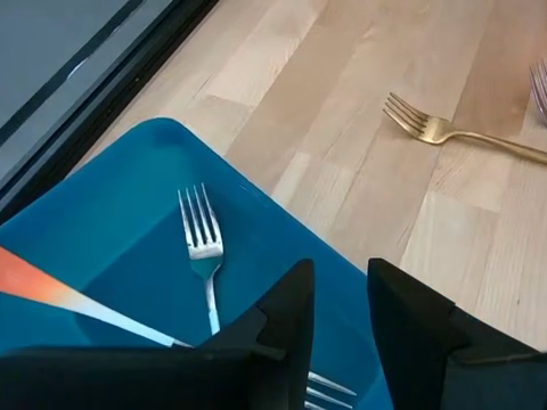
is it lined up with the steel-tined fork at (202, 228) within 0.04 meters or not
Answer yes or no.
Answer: no
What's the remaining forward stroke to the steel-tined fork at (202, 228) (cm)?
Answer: 11.9 centimeters forward.
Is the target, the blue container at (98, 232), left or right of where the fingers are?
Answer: Confirmed: left.
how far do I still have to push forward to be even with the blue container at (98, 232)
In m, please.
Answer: The blue container at (98, 232) is 0.102 meters ahead.
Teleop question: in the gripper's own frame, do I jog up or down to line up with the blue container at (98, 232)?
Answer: It's down.
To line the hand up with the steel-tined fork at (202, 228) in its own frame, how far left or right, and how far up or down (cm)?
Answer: Move 7.6 centimeters left and 3.6 centimeters down.
